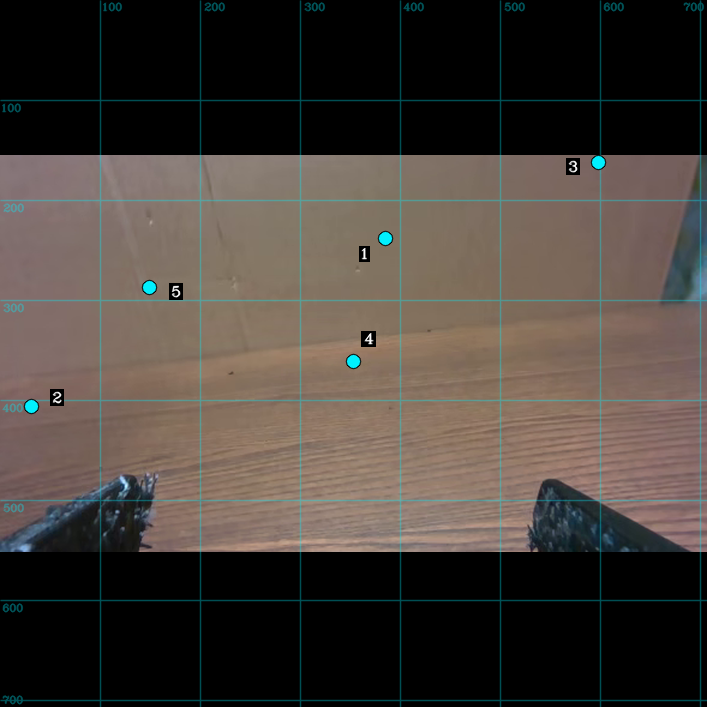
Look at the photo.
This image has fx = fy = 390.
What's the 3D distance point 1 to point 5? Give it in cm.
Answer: Close to 37.8 centimetres.
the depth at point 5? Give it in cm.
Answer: 60.8 centimetres, roughly.
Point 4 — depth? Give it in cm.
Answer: Around 56.8 centimetres.
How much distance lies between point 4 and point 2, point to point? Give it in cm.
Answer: Somewhere around 48.3 centimetres.
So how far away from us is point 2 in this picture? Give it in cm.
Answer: Close to 56.6 centimetres.
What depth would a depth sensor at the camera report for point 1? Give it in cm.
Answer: About 58.5 centimetres.
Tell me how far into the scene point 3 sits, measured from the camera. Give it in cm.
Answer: 54.5 centimetres, roughly.
